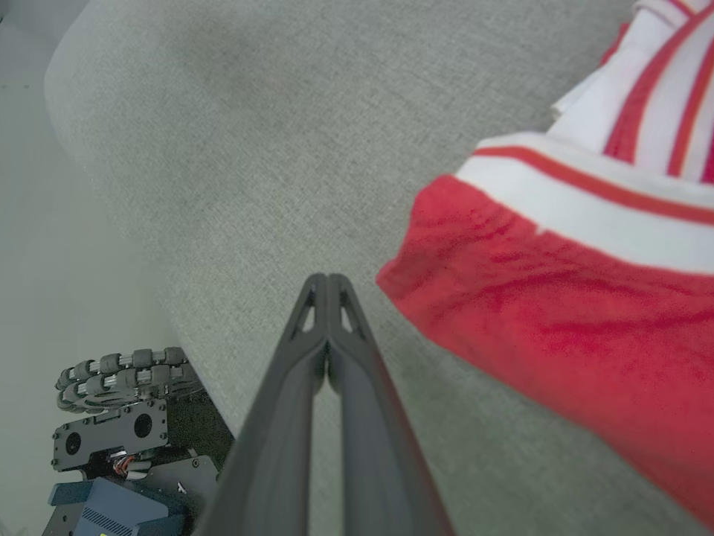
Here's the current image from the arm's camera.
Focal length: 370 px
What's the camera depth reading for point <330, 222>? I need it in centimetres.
15.2
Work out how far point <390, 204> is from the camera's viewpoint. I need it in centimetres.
14.6
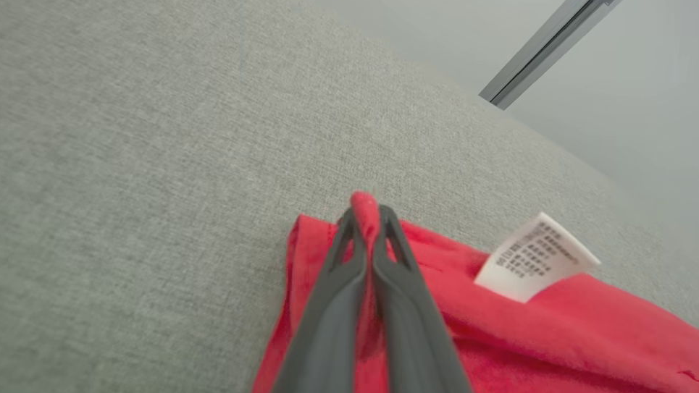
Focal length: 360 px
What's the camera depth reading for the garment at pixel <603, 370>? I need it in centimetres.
16.7
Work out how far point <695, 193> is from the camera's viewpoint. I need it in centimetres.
68.5
